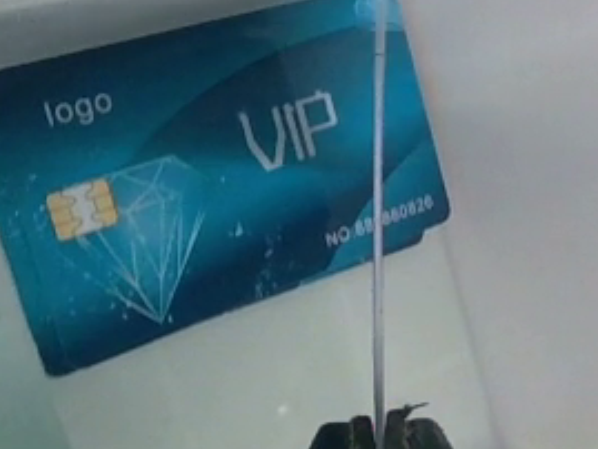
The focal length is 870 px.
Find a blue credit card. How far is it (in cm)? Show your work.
Position in the image: (176, 178)
Opposite edges: (171, 31), (253, 304)
Span in the image = sqrt((253 - 171)^2 + (304 - 31)^2) = 285 px
Actual span ≈ 5.4 cm
Distance = focal length * actual span / span in the image = 870 * 5.4 / 285 = 16.5 cm
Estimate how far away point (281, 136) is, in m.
0.171
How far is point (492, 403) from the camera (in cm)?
20.5
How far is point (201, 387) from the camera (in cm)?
17.0
